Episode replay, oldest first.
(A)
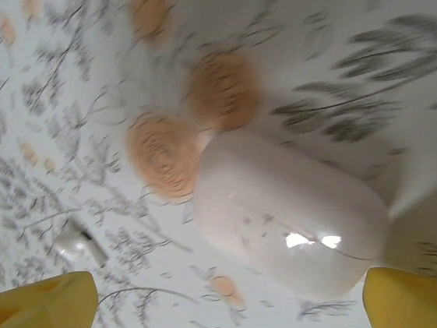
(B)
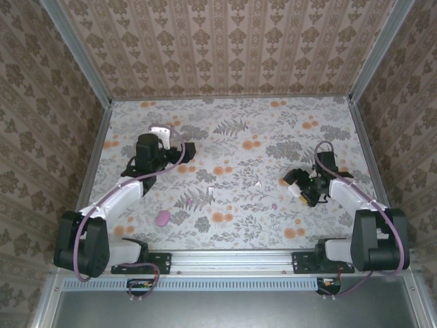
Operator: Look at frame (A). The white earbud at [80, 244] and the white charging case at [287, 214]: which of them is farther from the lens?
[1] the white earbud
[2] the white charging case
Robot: [1]
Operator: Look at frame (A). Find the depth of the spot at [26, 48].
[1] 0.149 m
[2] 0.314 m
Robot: [1]
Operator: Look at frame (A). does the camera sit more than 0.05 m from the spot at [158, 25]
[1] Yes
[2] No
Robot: [1]
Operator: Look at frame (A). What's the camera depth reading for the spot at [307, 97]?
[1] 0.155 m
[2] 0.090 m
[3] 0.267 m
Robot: [2]
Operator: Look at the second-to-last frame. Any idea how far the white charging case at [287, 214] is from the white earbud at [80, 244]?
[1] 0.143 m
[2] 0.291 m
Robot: [1]
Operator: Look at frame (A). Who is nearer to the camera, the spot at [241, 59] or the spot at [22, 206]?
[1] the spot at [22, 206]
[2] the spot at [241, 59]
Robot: [2]
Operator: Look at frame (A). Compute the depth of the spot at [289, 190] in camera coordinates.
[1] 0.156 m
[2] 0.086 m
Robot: [2]
